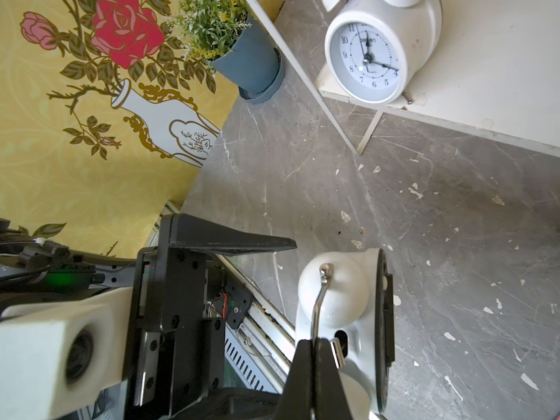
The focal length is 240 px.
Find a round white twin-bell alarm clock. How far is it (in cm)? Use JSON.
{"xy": [383, 34], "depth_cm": 16.7}
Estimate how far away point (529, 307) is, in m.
0.27
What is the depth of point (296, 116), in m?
0.51
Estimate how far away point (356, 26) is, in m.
0.18
